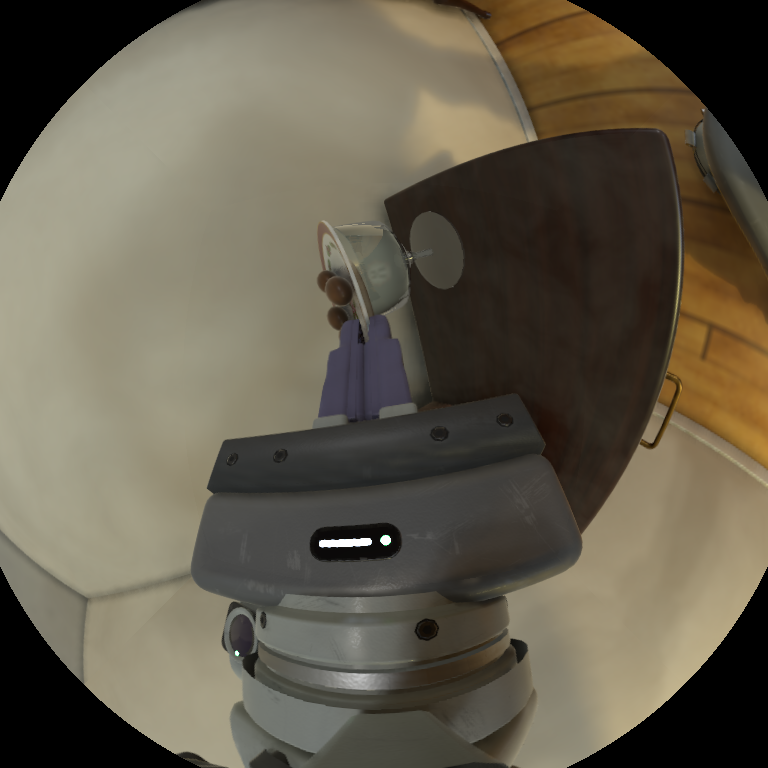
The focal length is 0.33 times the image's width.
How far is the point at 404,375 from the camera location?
97 mm

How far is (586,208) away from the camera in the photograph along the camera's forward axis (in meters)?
0.12

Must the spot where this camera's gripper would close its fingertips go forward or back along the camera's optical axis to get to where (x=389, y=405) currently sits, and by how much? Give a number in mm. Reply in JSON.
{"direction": "back", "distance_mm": 65}

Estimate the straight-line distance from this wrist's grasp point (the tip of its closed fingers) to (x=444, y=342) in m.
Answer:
0.27

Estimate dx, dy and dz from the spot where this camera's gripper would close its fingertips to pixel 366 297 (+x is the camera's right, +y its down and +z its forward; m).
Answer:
(-0.002, -0.028, 0.007)

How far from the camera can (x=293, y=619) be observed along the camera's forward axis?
29 mm

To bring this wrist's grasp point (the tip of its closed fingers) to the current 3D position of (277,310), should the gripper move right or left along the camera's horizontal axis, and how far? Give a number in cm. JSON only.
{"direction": "left", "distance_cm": 15.1}

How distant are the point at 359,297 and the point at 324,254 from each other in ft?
0.36

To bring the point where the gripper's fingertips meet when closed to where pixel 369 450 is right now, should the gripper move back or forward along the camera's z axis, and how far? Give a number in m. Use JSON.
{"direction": "back", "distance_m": 0.089}

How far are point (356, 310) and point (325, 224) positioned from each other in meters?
0.07

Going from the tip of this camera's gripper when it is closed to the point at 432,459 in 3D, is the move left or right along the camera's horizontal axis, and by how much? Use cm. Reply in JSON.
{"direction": "right", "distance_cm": 2.0}

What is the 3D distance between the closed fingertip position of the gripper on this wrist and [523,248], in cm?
17.3

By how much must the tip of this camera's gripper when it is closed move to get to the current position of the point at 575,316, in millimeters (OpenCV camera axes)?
(176, -32, 24)

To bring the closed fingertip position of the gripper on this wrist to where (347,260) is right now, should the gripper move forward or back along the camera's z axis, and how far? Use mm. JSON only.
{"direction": "back", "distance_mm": 26}

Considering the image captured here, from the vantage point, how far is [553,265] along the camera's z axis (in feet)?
0.56

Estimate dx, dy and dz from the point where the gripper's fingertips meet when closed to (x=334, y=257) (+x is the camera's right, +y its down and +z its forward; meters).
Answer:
(-0.030, -0.073, 0.034)

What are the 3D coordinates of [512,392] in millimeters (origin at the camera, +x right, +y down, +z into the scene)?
(164, 11, 299)

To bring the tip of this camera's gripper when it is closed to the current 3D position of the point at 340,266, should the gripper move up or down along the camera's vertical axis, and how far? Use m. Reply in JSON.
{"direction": "up", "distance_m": 0.064}

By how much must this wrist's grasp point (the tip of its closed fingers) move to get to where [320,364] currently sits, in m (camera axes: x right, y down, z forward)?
(-0.096, -0.005, 0.265)

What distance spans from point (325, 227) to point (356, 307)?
0.208 ft
